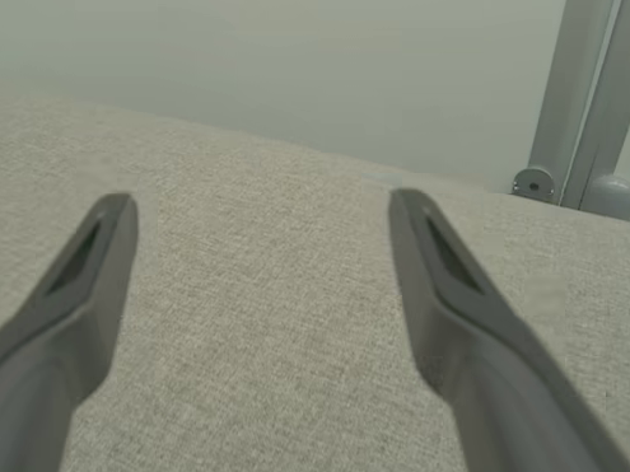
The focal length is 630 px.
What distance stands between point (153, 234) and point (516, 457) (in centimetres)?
22.2

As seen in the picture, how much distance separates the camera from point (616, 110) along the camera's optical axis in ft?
1.857

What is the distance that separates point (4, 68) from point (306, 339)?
78.3 cm

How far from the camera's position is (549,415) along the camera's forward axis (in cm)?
7.3

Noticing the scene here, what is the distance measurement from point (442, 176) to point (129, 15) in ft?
1.309

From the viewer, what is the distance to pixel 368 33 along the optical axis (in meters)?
0.595

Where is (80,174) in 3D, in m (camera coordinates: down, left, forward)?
(-0.031, 0.122, 0.311)

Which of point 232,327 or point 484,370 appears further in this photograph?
point 232,327

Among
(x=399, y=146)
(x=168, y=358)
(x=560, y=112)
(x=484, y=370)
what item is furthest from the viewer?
(x=399, y=146)

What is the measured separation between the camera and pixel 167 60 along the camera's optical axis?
70.3 centimetres

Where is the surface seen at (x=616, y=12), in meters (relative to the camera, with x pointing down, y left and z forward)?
(-0.183, -0.245, 0.520)

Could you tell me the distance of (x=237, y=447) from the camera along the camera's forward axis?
188 mm

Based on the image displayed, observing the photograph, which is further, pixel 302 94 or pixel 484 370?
pixel 302 94

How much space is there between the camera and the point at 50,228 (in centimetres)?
26.9

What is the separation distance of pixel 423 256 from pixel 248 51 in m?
0.606

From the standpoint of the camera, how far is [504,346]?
0.261 feet

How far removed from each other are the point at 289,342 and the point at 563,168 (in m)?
0.469

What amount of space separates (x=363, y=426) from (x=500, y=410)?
5.06 inches

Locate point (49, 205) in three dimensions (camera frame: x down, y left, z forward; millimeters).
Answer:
(-14, 127, 285)

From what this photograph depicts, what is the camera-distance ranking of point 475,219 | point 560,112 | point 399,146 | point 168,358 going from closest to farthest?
point 168,358
point 475,219
point 560,112
point 399,146

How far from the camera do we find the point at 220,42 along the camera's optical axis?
663 millimetres

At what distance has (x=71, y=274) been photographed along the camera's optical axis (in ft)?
0.290

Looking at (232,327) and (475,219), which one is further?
(475,219)
